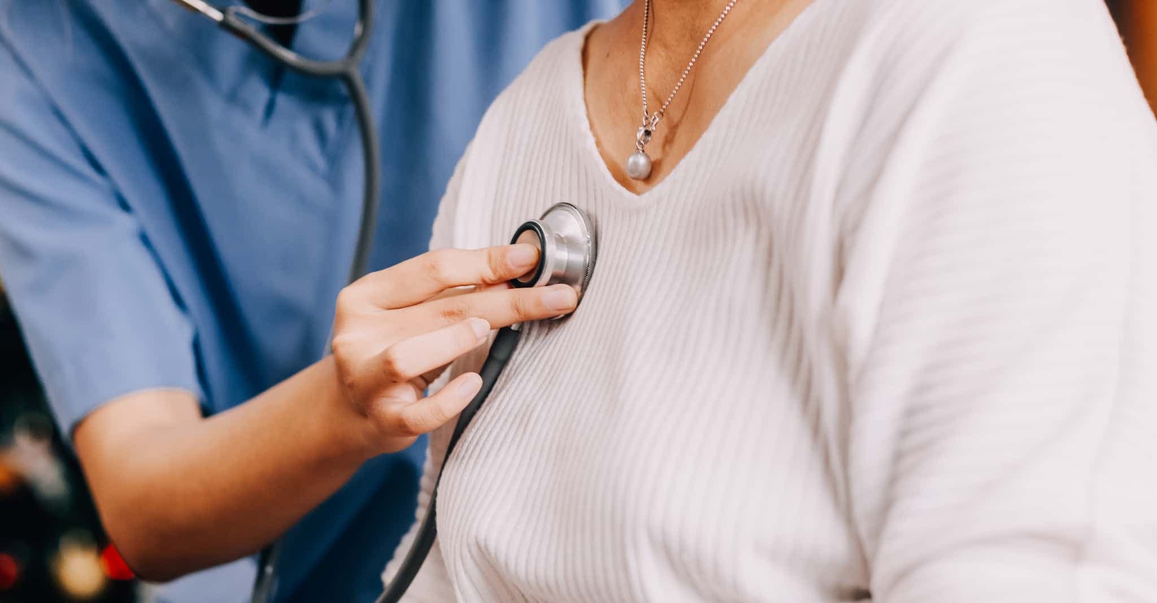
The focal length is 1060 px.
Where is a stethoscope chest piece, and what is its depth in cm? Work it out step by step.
Pixel: (559, 248)
Endpoints: (556, 284), (562, 202)
Size in the image = √((562 - 556)² + (284 - 202)²) = 82 px
Actual size ≈ 3.7 cm
Distance from the camera = focal length · actual size / size in the image = 1060 · 3.7 / 82 = 47.8 cm
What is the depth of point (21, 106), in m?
0.684
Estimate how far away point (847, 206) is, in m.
0.374
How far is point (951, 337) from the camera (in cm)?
34.3
